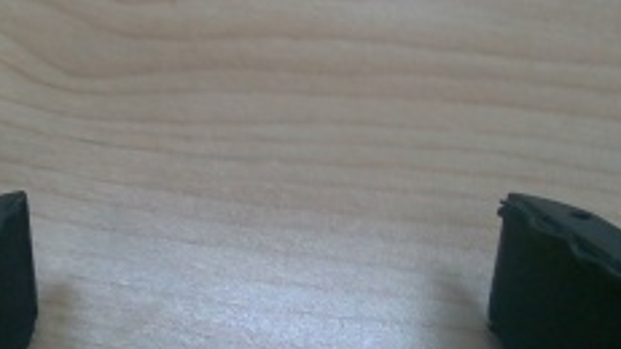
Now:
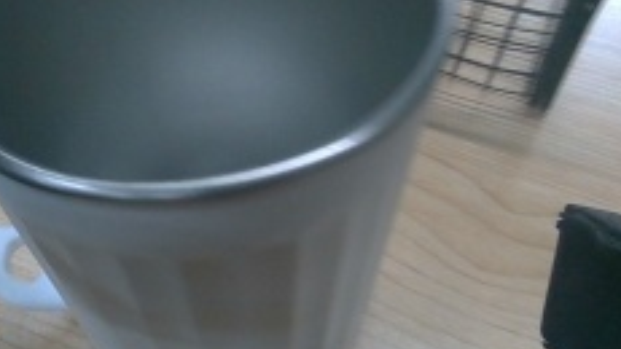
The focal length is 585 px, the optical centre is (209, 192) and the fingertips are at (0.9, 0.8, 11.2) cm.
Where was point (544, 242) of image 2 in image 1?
[155, 32]
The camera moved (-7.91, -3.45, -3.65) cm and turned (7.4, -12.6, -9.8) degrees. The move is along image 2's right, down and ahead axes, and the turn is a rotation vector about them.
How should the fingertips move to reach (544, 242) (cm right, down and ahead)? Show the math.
Match in image 1: (155, 32)
Lens distortion: small
Corrected for the turn = (155, 32) rotated by (-7.4, 12.6, 9.8) degrees = (305, 114)
Shift in x = 305 - 544 = -239 px
Pixels from centre = 305 - 209 = 96 px
Depth = (focal length * move right - pixels from centre * move ahead) / shift = (585 * (-7.91) - 96 * (-3.65)) / (-239) = (-4627.35 - (-350.4)) / (-239) = -4276.95 / (-239) = 17.9 cm
Right of the camera = (x - centre x) * depth / focal length = (544 - 209) * 17.9 / 585 = 10.3 cm
Down from the camera = (y - centre y) * depth / focal length = (242 - 192) * 17.9 / 585 = 1.5 cm
Offset = (right, down, depth) - fingertips = (10.3, 1.5, 17.9) - (0.9, 0.8, 11.2) = (9.4, 0.7, 6.7) cm
Between the fingers? no
